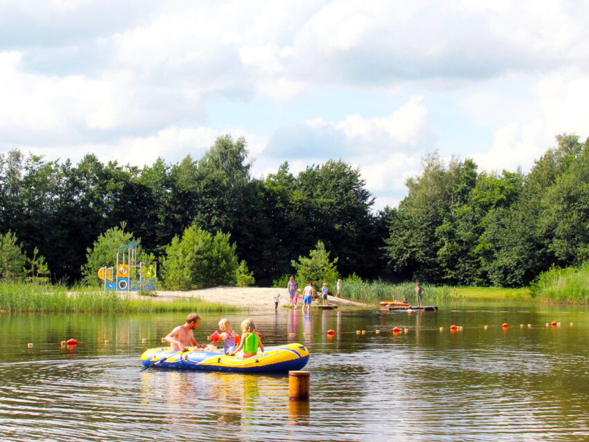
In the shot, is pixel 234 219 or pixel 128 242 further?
pixel 234 219

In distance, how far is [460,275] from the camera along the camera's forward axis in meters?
71.7

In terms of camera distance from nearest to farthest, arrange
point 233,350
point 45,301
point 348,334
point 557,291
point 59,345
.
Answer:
point 233,350 → point 59,345 → point 348,334 → point 45,301 → point 557,291

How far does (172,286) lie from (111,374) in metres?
32.7

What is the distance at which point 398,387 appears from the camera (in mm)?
14249

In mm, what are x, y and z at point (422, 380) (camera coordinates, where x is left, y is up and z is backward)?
(-2477, -3081, -15118)

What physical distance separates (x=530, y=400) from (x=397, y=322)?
17.3 metres

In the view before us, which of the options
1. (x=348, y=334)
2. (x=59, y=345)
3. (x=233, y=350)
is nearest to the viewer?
(x=233, y=350)

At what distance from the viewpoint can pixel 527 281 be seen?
219ft

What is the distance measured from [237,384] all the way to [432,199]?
6210 cm

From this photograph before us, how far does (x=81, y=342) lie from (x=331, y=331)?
26.4 ft

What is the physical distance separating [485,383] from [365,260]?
62.9 meters

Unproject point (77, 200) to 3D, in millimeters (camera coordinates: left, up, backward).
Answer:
(18925, 1780, -66271)

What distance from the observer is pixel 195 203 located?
221 feet

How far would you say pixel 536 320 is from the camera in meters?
32.8

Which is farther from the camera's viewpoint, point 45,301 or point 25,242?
point 25,242

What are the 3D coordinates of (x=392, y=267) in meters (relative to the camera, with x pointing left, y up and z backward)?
(-9.83, -4.69, -78.38)

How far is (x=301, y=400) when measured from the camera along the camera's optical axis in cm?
1268

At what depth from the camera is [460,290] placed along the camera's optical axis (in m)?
66.2

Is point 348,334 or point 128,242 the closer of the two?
point 348,334

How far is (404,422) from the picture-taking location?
11190mm

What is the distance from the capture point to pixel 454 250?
7168 centimetres

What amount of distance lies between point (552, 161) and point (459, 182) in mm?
8758
